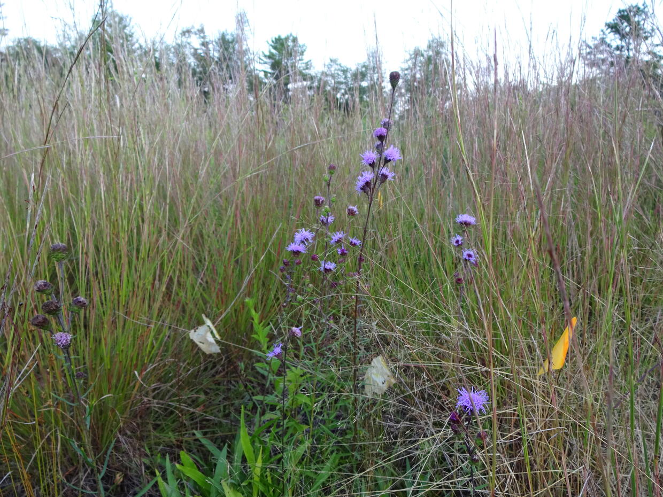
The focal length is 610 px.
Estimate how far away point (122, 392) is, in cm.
98.2
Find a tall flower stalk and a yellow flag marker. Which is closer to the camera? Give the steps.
Tall flower stalk: pixel (370, 190), depth ≈ 93.3 cm
Yellow flag marker: pixel (560, 349), depth ≈ 83.2 cm
Compare the depths: 83.2 < 93.3
Closer: yellow flag marker
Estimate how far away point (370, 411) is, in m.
0.879
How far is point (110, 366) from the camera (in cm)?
97.1
